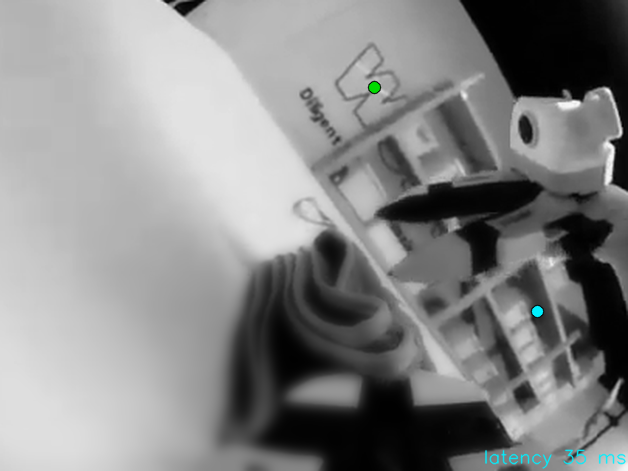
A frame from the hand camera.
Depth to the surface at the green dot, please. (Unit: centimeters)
Around 244 cm.

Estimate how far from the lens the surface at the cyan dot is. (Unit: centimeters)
Around 286 cm.

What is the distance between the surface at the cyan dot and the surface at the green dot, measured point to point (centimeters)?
Around 283 cm.

